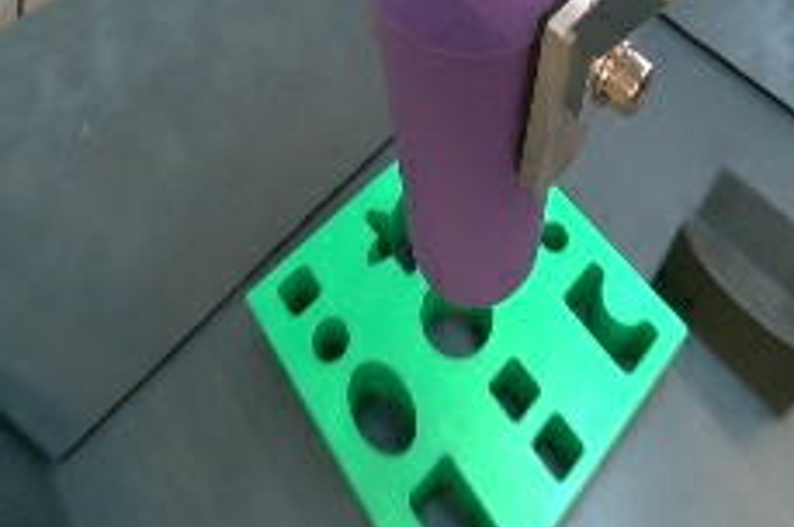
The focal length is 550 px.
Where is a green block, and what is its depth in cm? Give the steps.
Location: (462, 438)
Edges: (347, 475), (609, 243)
Size in the image = √((609 − 347)² + (475 − 243)²) = 350 px
Actual size ≈ 23.0 cm
Depth = focal length × actual size ÷ size in the image = 550 × 23.0 ÷ 350 = 36.1 cm
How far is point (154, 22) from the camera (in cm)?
39.6
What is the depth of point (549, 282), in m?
0.404
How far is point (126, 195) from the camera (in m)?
0.392
